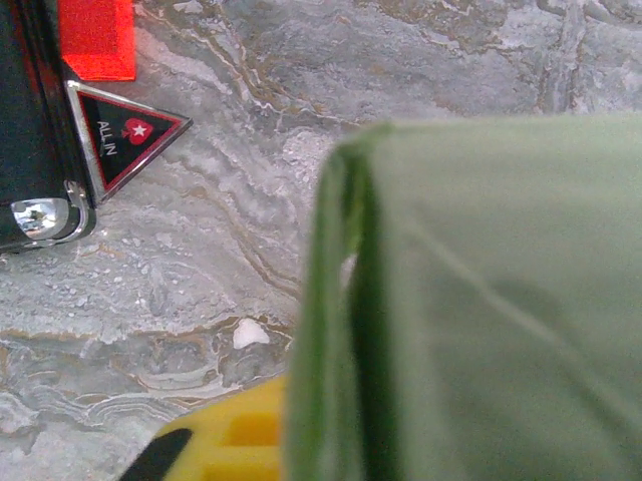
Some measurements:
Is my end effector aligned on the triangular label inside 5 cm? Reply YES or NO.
NO
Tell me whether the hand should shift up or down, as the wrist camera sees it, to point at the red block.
Up from the camera's view.
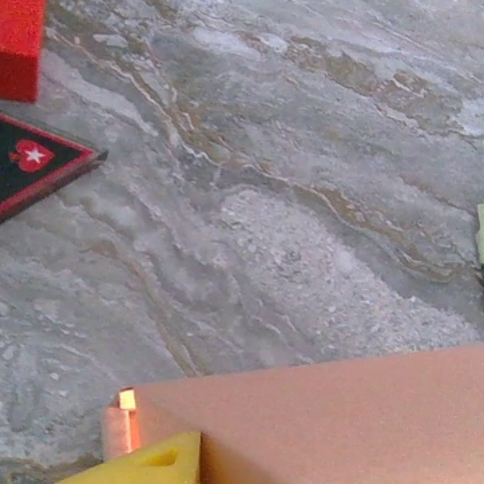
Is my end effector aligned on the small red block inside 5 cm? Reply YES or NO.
NO
